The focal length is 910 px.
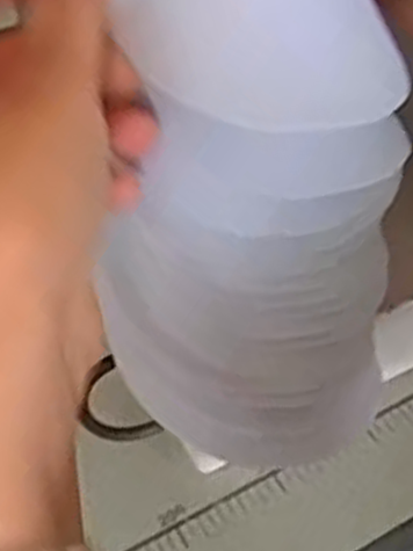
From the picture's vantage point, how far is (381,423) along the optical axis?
0.433 m

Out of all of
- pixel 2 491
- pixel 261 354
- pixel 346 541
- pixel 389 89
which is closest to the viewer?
pixel 2 491

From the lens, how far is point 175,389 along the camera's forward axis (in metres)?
0.330

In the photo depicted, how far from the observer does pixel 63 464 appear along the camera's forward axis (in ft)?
0.706

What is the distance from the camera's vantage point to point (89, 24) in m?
0.238

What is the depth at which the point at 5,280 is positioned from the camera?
200 millimetres

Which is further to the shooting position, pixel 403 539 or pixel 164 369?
pixel 403 539

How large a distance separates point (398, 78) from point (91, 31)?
3.49 inches

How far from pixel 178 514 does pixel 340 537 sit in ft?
0.233

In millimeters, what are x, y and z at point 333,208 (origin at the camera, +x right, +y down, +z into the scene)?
(38, -20, 270)

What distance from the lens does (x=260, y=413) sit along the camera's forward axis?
32.3cm

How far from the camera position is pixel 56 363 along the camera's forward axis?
211 mm

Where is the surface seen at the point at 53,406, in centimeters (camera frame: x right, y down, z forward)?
(-3.5, 3.0, 21.1)

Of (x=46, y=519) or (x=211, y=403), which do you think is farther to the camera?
(x=211, y=403)

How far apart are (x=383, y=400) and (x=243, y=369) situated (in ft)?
0.507

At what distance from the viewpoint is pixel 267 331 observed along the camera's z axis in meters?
0.307

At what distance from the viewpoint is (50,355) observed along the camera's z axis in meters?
0.208

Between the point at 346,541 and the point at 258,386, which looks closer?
the point at 258,386

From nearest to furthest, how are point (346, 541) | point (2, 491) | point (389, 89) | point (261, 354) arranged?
point (2, 491) < point (389, 89) < point (261, 354) < point (346, 541)

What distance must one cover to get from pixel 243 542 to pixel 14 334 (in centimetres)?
23.3

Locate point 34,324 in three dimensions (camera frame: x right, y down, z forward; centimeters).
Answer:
(-3.8, 1.1, 20.3)

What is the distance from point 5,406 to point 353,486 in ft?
0.822
